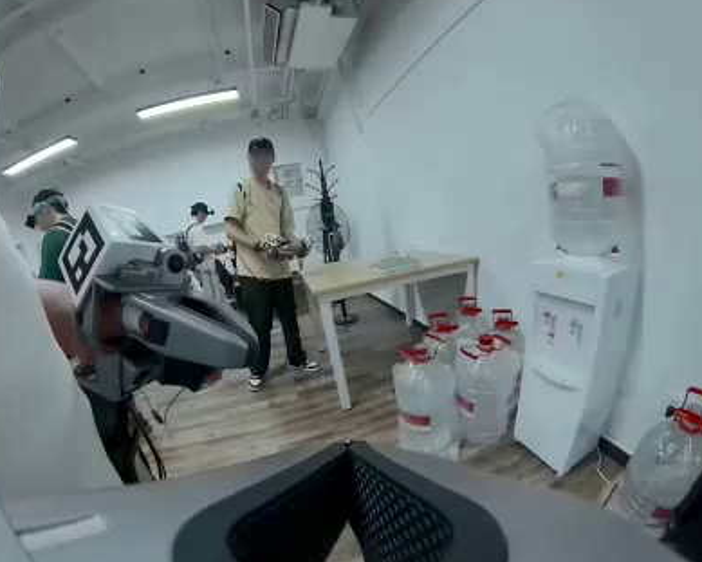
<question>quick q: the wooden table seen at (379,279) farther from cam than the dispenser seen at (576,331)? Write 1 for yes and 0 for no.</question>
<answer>1</answer>
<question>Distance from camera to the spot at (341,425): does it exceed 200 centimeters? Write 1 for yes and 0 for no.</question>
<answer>0</answer>
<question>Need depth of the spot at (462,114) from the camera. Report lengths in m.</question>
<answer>Roughly 1.477 meters.</answer>
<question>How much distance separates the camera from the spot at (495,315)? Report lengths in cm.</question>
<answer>I'd estimate 134.3 centimeters.</answer>
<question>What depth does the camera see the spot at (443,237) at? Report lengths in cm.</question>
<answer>Maybe 192.8 centimeters.</answer>
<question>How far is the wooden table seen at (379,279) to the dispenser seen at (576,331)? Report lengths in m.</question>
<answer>Straight line: 0.949 meters.</answer>
